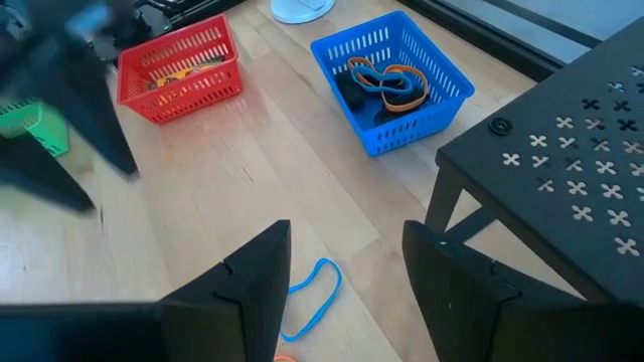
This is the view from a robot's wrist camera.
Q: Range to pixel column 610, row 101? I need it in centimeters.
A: It's about 14.5 cm away.
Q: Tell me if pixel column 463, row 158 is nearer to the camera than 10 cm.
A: No
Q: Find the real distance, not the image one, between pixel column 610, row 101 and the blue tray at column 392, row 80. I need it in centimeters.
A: Best guess: 22.4 cm.
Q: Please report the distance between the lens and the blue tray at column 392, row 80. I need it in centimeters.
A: Depth: 35.1 cm.
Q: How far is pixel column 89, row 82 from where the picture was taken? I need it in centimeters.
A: The depth is 20.1 cm.
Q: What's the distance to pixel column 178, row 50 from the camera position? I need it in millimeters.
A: Estimated at 457 mm.
